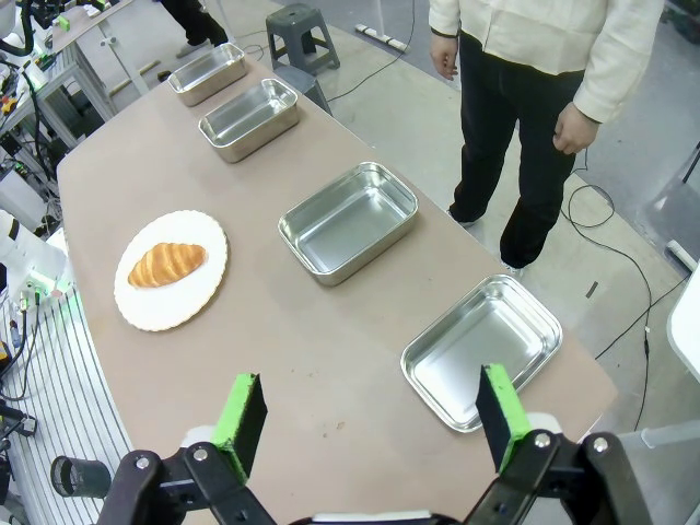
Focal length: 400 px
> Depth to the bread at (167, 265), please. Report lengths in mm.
581 mm
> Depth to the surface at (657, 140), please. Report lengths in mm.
1678 mm
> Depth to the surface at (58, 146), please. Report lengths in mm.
1990 mm
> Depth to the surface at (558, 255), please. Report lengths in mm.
1483 mm
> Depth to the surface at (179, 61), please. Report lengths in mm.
2580 mm
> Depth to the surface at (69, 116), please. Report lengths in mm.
1916 mm
